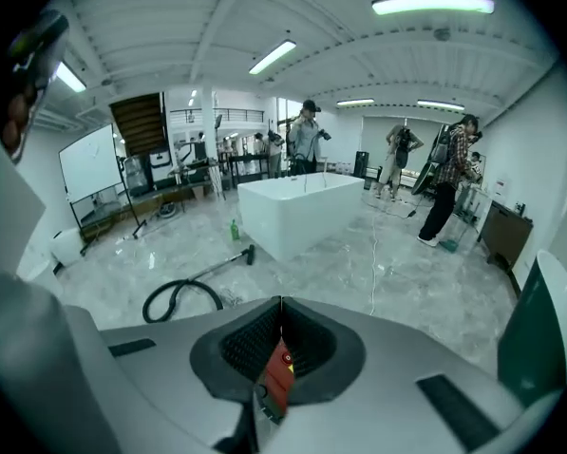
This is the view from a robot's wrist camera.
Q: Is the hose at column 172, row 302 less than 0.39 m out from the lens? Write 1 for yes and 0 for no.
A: 0
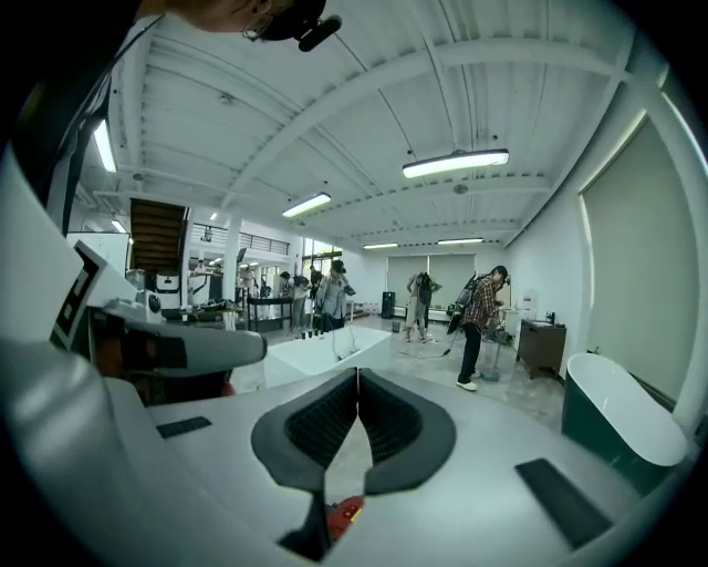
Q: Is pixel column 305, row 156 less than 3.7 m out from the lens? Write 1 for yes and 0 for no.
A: 1
